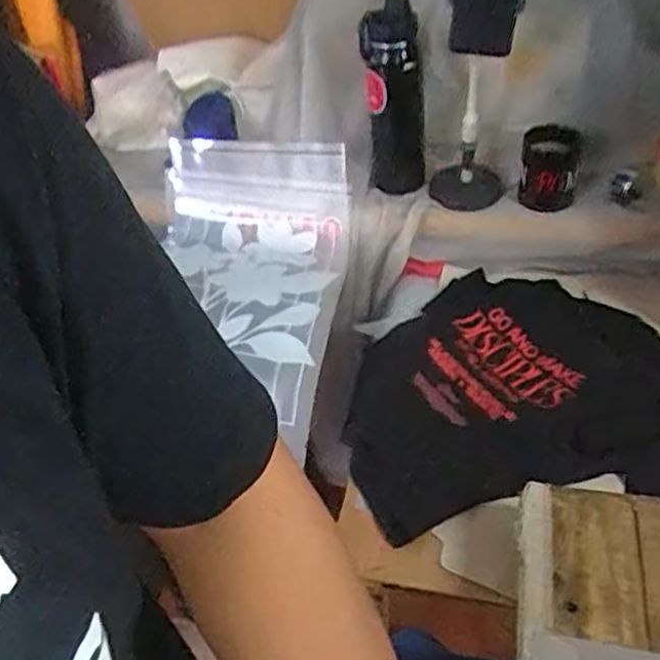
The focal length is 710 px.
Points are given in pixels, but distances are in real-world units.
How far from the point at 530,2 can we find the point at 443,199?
310mm

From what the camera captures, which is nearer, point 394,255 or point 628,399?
point 628,399

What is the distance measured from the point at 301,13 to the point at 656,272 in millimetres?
698

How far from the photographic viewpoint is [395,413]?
1002 millimetres

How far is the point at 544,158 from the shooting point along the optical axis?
3.416ft

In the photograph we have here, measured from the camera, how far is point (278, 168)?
1.137m

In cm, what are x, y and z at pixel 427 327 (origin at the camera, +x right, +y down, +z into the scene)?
(14.2, -0.3, 103.4)

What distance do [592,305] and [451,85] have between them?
1.272ft

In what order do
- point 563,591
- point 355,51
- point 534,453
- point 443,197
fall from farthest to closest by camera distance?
point 443,197
point 355,51
point 534,453
point 563,591

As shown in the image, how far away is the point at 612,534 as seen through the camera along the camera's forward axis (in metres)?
0.667

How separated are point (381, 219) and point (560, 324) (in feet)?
1.037

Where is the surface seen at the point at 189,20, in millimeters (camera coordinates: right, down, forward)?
(-281, -621, 1443)

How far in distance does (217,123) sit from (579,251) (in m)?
0.641

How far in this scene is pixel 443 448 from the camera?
917mm

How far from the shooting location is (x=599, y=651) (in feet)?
1.452

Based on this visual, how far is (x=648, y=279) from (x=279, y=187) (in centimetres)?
58.5

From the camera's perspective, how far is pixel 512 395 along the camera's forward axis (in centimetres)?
92.1

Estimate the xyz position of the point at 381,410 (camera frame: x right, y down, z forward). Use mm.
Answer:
(74, 116, 1023)

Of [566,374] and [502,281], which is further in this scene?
[502,281]

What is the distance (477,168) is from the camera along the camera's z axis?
108.7 cm

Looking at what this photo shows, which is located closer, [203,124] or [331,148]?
[331,148]

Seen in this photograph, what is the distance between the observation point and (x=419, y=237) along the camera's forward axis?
116.1cm

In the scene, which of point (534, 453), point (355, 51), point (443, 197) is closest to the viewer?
point (534, 453)
